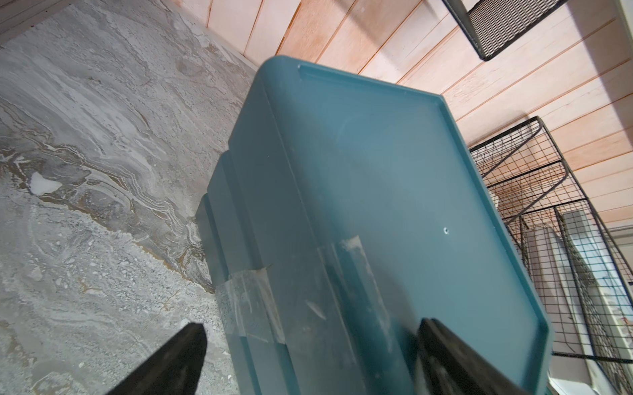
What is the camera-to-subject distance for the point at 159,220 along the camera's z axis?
244 millimetres

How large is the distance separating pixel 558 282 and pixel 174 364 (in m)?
0.539

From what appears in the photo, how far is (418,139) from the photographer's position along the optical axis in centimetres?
16.1

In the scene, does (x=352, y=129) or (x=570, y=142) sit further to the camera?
(x=570, y=142)

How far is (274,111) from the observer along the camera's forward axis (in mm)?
100

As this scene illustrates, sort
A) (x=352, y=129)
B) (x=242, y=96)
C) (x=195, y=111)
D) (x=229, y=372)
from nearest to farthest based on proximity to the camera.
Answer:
1. (x=352, y=129)
2. (x=229, y=372)
3. (x=195, y=111)
4. (x=242, y=96)

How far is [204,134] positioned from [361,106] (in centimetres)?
25.6

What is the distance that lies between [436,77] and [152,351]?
52.8 cm

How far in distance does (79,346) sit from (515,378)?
31.9cm

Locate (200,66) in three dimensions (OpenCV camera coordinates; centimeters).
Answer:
(-17.7, -18.6, 34.1)

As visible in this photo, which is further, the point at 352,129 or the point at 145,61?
the point at 145,61

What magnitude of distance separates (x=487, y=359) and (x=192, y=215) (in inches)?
11.24

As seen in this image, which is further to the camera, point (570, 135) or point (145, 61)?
point (570, 135)

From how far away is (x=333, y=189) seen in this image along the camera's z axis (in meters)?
0.092

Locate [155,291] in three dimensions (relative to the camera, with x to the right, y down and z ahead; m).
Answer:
(-0.162, 0.089, 0.222)

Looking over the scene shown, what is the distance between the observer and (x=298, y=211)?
0.096 meters

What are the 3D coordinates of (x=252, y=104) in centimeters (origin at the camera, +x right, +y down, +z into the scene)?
(-3.2, -4.3, 11.3)

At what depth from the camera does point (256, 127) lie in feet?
0.373

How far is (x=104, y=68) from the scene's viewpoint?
266 millimetres

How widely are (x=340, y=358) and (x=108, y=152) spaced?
29.8 centimetres

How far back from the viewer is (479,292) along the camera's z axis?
139 mm

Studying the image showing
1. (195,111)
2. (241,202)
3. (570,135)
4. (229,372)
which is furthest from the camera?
(570,135)

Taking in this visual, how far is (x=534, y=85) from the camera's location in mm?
386
